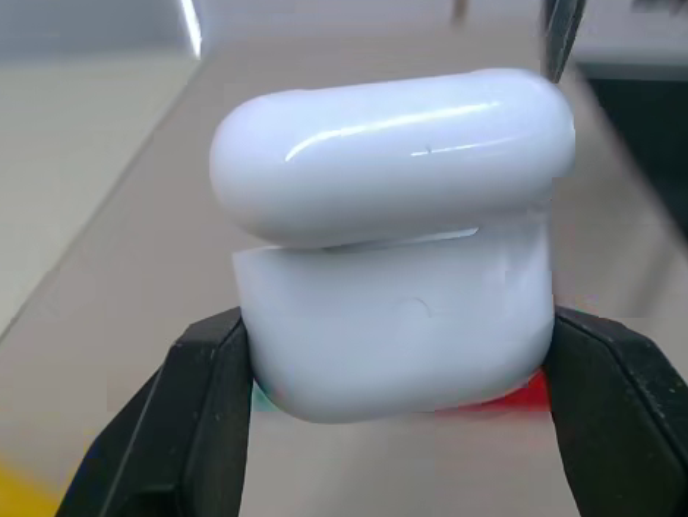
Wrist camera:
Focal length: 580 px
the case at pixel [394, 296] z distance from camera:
8.5 cm
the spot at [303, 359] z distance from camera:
8.6 cm
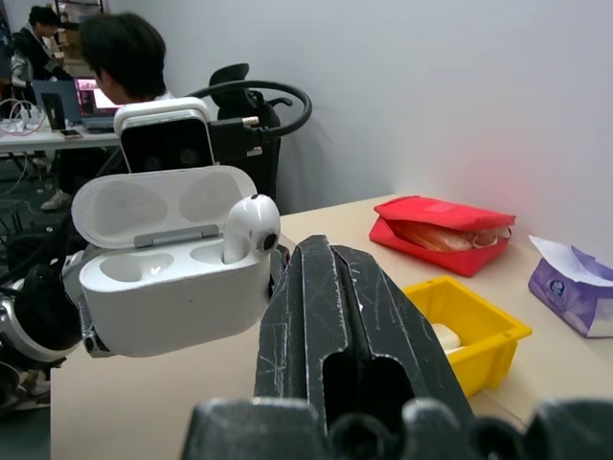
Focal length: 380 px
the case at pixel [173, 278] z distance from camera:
11.8 cm
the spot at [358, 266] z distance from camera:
7.7 cm
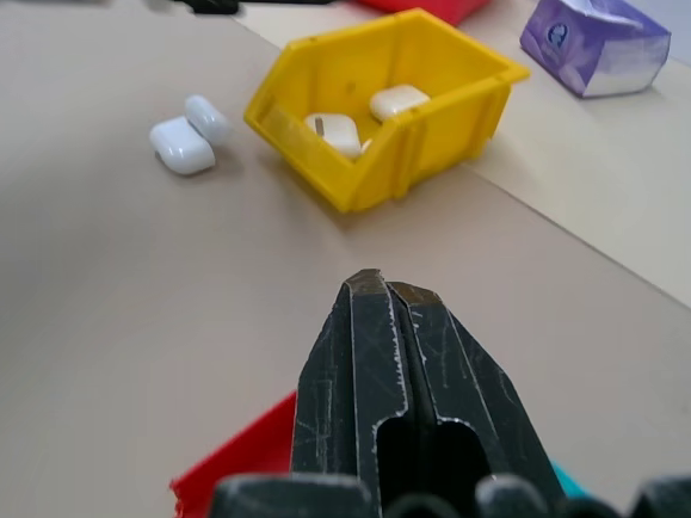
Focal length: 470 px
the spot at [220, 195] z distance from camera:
32.3 cm
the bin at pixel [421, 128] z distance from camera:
29.2 cm
